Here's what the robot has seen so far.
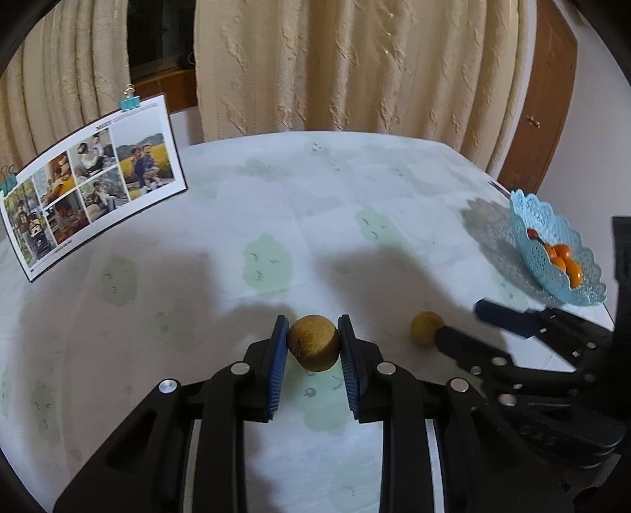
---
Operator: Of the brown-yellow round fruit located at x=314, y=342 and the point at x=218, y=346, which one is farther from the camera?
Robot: the point at x=218, y=346
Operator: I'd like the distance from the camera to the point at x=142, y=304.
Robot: 16.7 cm
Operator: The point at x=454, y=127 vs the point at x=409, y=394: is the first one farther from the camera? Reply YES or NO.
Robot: YES
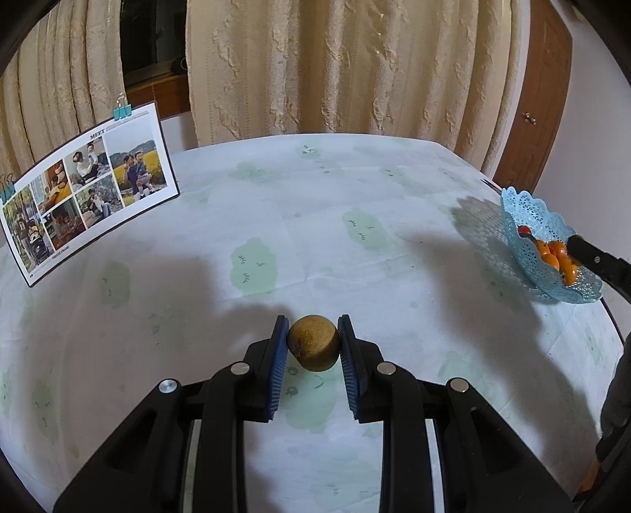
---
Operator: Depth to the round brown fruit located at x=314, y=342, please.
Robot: 10.3 cm
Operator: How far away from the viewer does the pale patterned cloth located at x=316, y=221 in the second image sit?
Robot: 25.8 cm
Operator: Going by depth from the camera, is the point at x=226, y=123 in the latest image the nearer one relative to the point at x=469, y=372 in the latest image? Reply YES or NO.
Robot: NO
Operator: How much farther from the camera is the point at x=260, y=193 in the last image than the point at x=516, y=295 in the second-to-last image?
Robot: 9.8 cm
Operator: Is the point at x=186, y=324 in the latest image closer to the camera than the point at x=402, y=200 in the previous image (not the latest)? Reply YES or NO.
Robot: YES
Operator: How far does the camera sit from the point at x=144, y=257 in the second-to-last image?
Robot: 20.3 cm
